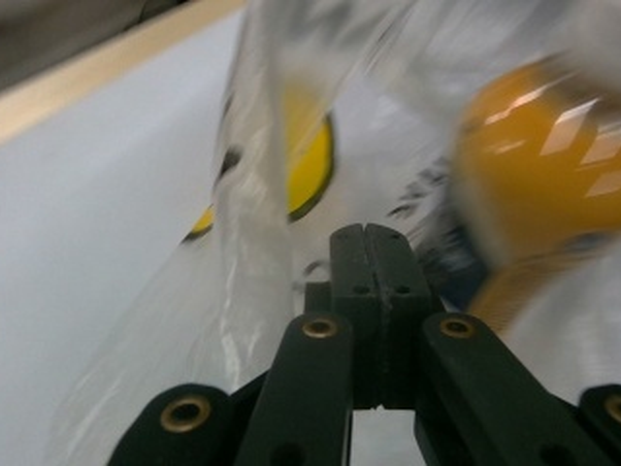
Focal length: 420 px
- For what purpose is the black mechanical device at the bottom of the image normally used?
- It is normally used for grasping and holding objects.
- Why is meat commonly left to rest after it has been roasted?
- Resting allows the juices to redistribute, so that less liquid is lost when the meat is carved.
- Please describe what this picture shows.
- The picture shows a closed black robotic gripper in front of a clear plastic bag with a yellow and black printed design, beside a blurred container with orange contents, on a pale surface with a light wood-coloured edge.
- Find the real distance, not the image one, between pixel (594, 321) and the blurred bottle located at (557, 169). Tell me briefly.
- A string stretched from pixel (594, 321) to the blurred bottle located at (557, 169) would measure 17.7 centimeters.
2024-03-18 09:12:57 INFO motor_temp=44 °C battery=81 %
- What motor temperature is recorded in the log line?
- The recorded motor temperature is 44 °C.
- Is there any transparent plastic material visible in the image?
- Yes, transparent plastic film is visible in the image.
